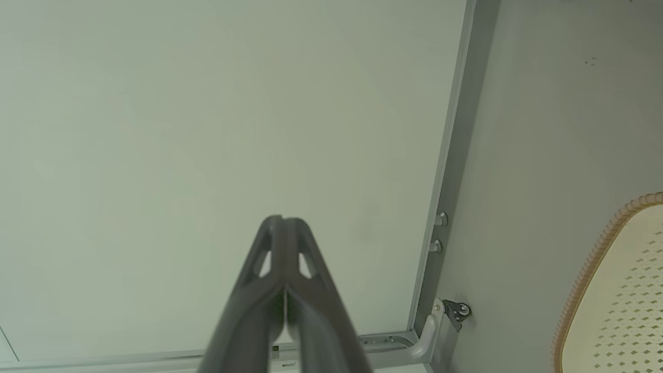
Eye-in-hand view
Please estimate how far the spot at pixel x=614, y=209 lies from the spot at pixel x=499, y=175.
a: 14.9 centimetres b: 25.9 centimetres
b
distance from the spot at pixel x=362, y=283 to the spot at pixel x=506, y=179?
a: 44.8 centimetres b: 25.6 centimetres
a
Depth reading at the spot at pixel x=11, y=196?
a: 53.7 centimetres b: 38.2 centimetres c: 75.5 centimetres d: 27.2 centimetres
c
camera to the spot at pixel x=499, y=175 distance pls
a: 386.5 centimetres b: 180.1 centimetres c: 39.1 centimetres d: 84.0 centimetres
d
How far does the spot at pixel x=614, y=209 lie from the point of view of this shot?
a: 94.4 centimetres b: 37.2 centimetres c: 23.4 centimetres d: 59.3 centimetres
d
What is the distance between the camera and the spot at pixel x=533, y=280?
a: 75.8 centimetres b: 140.2 centimetres c: 259.3 centimetres
a
What is the direct line distance between the spot at pixel x=63, y=1 and the spot at pixel x=533, y=280?
a: 100.2 centimetres b: 53.4 centimetres
a
Do you think the spot at pixel x=362, y=283 or the spot at pixel x=506, y=179 is closer to the camera?
a: the spot at pixel x=362, y=283 b: the spot at pixel x=506, y=179
b
